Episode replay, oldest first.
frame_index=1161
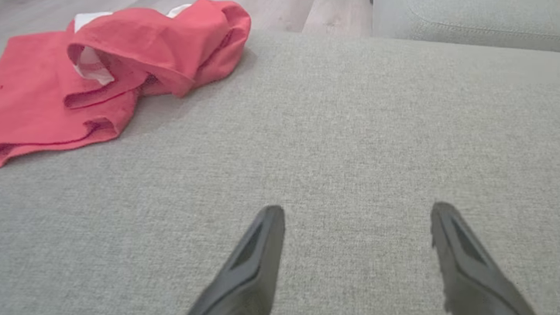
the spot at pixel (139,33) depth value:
31 cm.
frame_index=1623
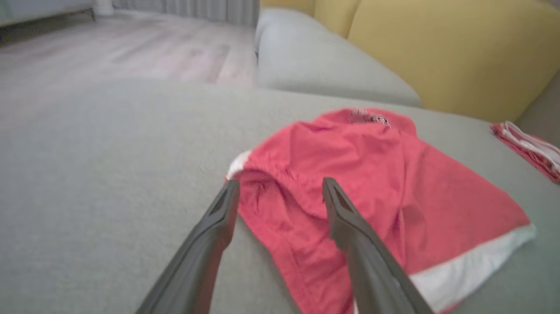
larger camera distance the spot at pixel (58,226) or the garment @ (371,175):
The garment @ (371,175).
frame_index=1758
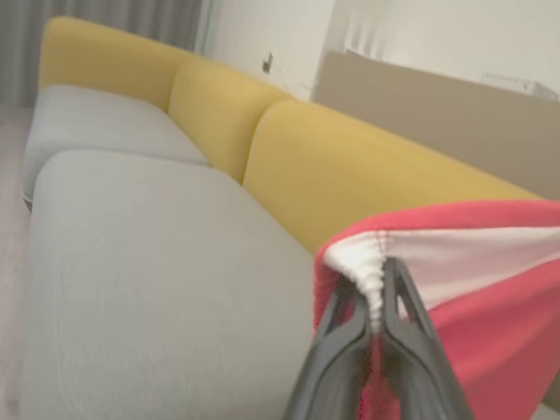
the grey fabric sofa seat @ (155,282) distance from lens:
75 cm.
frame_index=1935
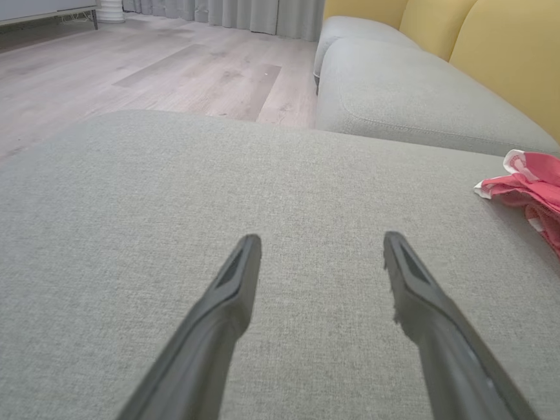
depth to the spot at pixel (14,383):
17 cm.
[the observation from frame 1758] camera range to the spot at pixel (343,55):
163 cm.
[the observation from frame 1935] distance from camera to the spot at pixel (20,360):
18 cm.
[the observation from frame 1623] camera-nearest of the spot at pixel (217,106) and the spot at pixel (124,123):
The spot at pixel (124,123).
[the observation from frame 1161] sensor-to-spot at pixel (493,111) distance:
28 cm.
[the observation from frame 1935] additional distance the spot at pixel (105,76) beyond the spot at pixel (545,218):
144 cm.
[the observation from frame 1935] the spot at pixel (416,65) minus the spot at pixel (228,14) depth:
-239 cm.
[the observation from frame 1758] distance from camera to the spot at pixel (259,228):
111 cm.
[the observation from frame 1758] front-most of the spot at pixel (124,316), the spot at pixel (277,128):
The spot at pixel (124,316).
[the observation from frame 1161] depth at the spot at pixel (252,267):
8 cm.
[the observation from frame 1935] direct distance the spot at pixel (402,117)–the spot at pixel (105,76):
163 cm.
